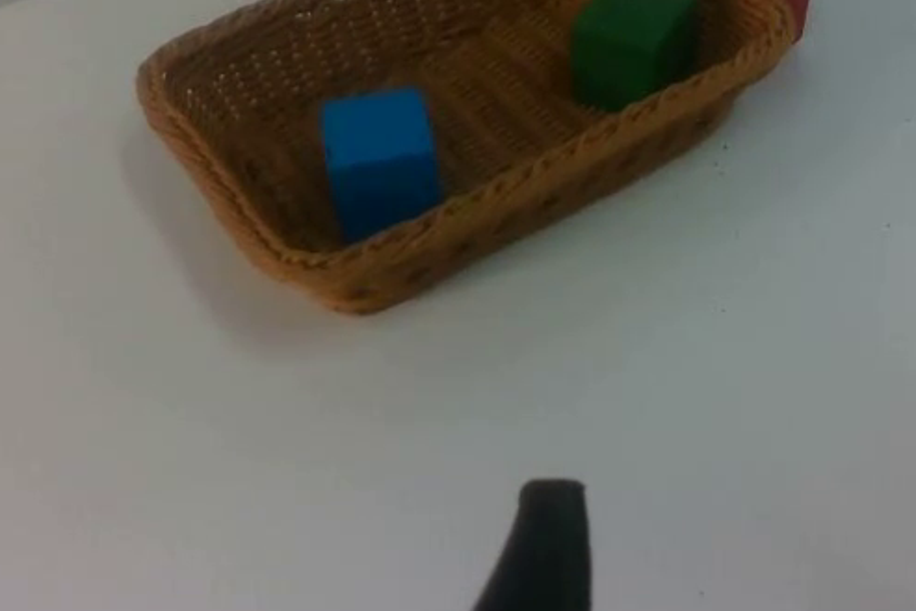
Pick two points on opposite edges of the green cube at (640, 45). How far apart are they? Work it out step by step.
Real size ≈ 6.7 cm
Edge pixels: (573, 39), (696, 50)
Size in the image = √((696 − 573)² + (50 − 39)²) = 123 px
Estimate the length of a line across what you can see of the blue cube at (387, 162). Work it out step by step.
Real size ≈ 4.9 cm
Edge pixels: (327, 173), (435, 154)
Size in the image = √((435 − 327)² + (173 − 154)²) = 110 px
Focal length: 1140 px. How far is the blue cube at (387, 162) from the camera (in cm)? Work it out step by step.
Depth = focal length × real size ÷ size in the image = 1140 × 4.9 ÷ 110 = 50.8 cm
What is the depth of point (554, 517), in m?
0.108
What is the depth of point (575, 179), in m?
0.538
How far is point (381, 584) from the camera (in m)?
0.437
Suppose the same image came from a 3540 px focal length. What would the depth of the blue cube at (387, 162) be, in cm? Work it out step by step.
Depth = focal length × real size ÷ size in the image = 3540 × 4.9 ÷ 110 = 157.7 cm
